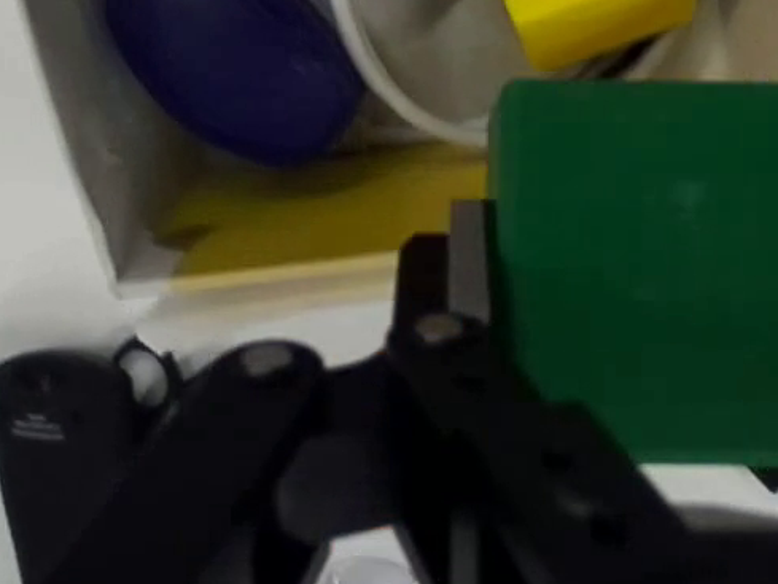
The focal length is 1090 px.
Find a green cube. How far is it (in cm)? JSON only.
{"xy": [688, 277], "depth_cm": 14.7}
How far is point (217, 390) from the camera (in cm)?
11.4
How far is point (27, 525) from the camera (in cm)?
36.9
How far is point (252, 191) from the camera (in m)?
0.32
